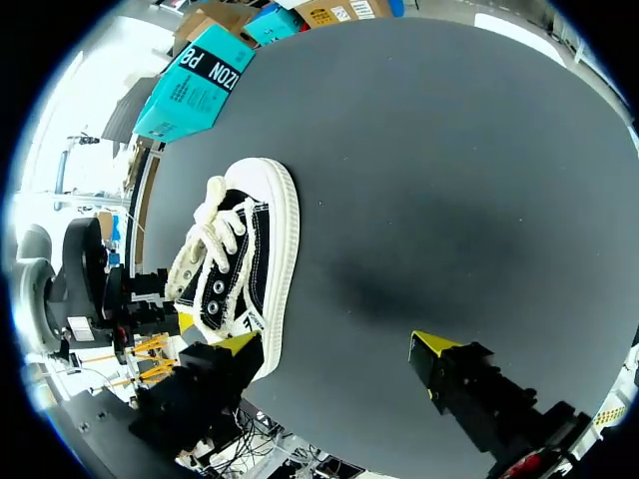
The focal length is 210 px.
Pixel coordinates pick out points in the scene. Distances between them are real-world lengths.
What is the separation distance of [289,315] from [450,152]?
0.770 ft

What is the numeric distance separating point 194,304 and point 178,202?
1.140ft

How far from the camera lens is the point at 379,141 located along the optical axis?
0.18m

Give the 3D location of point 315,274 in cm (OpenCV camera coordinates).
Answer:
(-1.8, 2.1, 20.8)

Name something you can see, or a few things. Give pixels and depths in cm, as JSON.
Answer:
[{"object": "shoe", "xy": [239, 259], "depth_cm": 17.3}]

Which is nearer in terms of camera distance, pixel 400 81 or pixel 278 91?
pixel 400 81

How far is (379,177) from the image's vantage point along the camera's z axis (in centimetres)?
18.3

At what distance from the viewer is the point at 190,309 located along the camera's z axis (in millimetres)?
139

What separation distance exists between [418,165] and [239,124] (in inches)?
11.43

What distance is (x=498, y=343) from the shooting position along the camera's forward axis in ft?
0.43

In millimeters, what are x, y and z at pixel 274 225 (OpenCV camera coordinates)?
(-55, -27, 188)

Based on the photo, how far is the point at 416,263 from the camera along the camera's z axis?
0.17 metres

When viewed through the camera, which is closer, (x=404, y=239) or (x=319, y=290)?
(x=404, y=239)

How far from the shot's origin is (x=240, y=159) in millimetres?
264

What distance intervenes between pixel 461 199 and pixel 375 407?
0.730 ft

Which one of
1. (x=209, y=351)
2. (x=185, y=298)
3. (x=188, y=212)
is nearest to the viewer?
(x=209, y=351)

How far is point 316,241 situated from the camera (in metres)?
0.21

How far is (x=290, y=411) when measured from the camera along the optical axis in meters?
0.22
